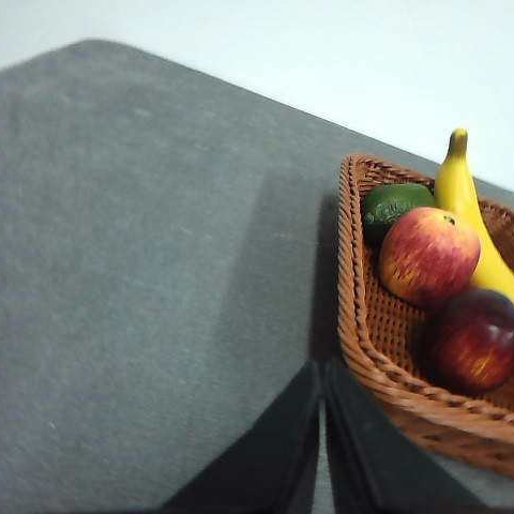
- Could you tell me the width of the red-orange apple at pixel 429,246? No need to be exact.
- 7 centimeters
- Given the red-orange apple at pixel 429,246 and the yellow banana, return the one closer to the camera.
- the red-orange apple
